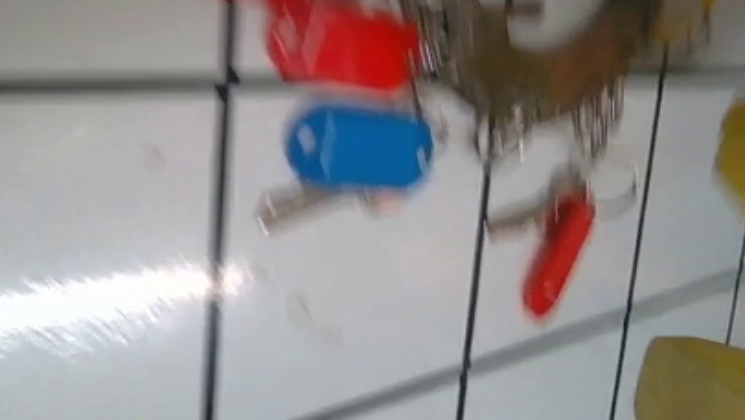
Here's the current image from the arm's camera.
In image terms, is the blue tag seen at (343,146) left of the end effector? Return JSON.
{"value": false}
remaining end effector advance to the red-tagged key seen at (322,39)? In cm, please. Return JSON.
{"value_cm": 10.6}
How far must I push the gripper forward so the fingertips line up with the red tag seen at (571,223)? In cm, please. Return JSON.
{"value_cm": 14.7}
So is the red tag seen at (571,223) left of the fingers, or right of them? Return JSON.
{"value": "right"}
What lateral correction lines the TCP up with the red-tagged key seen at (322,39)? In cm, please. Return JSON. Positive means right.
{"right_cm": 0.9}
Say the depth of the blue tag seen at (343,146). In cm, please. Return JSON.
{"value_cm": 19.6}
